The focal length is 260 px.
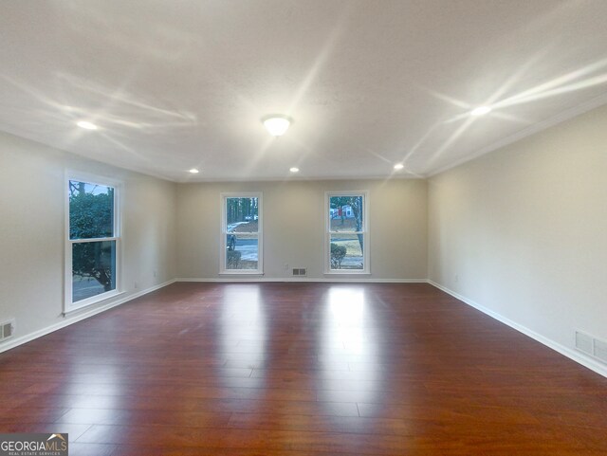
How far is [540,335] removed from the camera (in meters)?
2.87

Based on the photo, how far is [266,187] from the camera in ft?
19.7

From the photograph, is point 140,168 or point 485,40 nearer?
point 485,40

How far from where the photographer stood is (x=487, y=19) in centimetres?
133

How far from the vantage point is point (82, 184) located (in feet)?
12.2

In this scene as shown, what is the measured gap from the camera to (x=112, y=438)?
1.61 meters

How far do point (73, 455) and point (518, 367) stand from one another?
11.3 feet

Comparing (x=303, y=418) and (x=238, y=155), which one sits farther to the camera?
(x=238, y=155)

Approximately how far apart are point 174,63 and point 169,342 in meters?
2.75

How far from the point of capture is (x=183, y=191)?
607 cm

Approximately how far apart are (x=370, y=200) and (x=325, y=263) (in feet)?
5.78

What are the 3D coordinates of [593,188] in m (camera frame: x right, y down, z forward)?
(2.60, -0.36, 2.31)

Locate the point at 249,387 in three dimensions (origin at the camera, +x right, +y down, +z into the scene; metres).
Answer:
(-0.44, 1.30, 2.10)

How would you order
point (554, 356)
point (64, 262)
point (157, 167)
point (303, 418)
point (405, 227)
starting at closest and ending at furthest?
point (303, 418) < point (554, 356) < point (64, 262) < point (157, 167) < point (405, 227)

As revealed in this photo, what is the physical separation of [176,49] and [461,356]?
3.47 metres

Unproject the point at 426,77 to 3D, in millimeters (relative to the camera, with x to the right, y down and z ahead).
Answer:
(878, -1078, 1836)

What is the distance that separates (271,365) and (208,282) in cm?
401

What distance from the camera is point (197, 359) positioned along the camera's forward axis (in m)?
2.53

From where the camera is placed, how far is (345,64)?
5.52 ft

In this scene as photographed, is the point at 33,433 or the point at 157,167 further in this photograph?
the point at 157,167

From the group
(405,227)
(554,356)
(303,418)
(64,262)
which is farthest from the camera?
(405,227)

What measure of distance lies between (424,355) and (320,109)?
261cm

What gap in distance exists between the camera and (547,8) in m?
1.26
